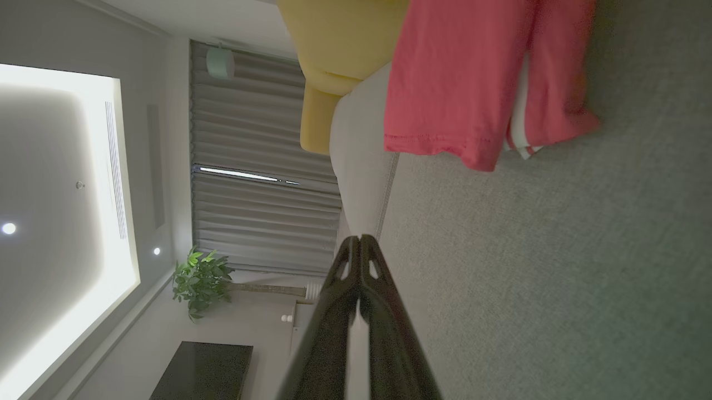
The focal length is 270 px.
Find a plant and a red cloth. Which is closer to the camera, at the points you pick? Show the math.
Plant: pixel (201, 276), depth ≈ 321.3 cm
Red cloth: pixel (465, 40), depth ≈ 15.8 cm
Depths: 15.8 < 321.3
Answer: red cloth
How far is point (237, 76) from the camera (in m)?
3.221
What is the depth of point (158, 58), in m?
2.937
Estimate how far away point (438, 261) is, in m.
0.229
